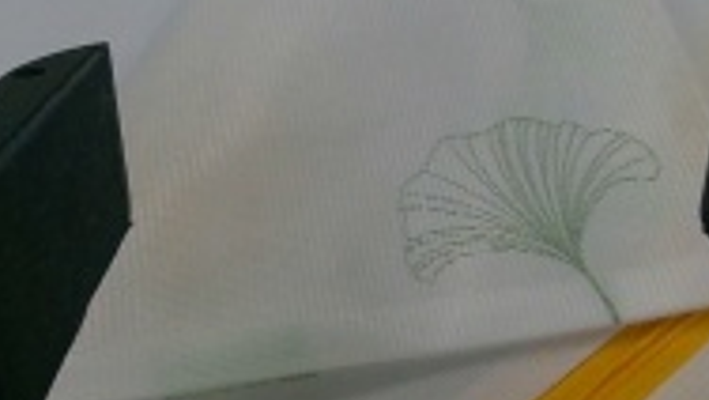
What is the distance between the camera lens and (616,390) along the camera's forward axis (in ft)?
0.490

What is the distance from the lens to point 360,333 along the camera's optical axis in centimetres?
15.5

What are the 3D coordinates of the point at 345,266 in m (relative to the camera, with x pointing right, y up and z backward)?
(-0.002, -0.013, -0.163)

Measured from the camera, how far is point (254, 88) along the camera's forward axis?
7.50 inches

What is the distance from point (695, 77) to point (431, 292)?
0.076 m

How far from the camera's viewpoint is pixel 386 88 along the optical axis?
0.186 meters

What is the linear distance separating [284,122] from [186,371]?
0.059 m

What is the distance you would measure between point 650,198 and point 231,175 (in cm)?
8.7

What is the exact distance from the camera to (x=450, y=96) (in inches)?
7.17

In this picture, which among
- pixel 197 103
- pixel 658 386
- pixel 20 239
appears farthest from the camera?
pixel 197 103

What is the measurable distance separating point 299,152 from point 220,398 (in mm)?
55

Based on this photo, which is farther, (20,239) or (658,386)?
(658,386)

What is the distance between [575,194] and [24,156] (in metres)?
0.114

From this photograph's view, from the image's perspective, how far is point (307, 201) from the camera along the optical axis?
17.2 centimetres

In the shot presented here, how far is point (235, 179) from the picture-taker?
17.8 centimetres

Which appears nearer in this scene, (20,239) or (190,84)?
(20,239)

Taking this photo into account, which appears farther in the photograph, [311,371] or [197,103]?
[197,103]

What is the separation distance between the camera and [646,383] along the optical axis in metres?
0.149

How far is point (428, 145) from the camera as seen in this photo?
0.176 metres

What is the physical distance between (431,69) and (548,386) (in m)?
0.075

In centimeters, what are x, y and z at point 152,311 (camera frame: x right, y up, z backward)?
(-4.0, -2.1, -16.4)

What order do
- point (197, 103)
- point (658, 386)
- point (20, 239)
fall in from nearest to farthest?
point (20, 239)
point (658, 386)
point (197, 103)

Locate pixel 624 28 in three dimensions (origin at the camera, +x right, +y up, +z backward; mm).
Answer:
(62, 39, -184)
